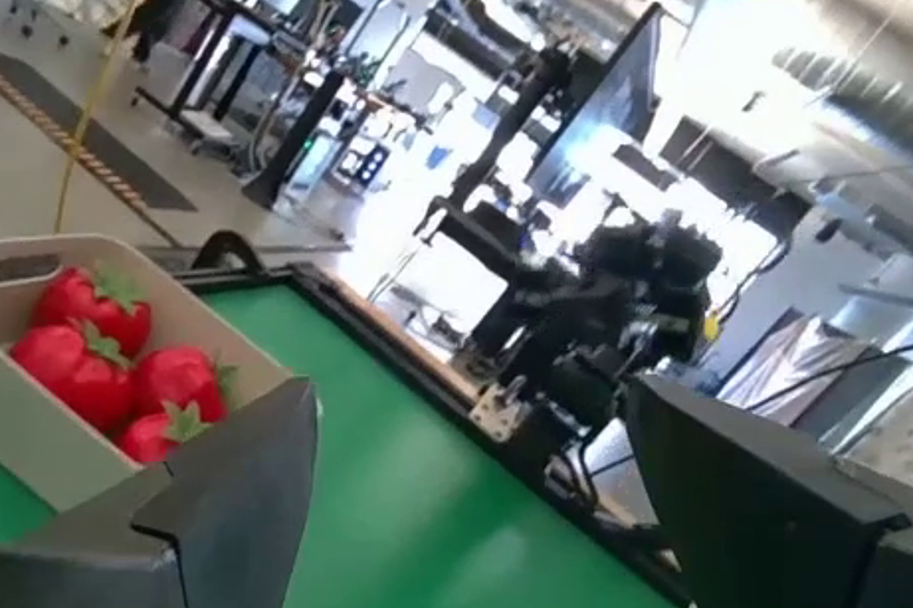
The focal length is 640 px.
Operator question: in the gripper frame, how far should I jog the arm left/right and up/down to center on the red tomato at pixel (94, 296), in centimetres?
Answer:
20.3 centimetres left; 7.4 centimetres down
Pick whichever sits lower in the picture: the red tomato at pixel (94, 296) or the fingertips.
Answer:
the fingertips
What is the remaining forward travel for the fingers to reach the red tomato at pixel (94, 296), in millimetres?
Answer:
approximately 270 millimetres
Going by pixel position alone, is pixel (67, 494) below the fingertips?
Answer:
yes
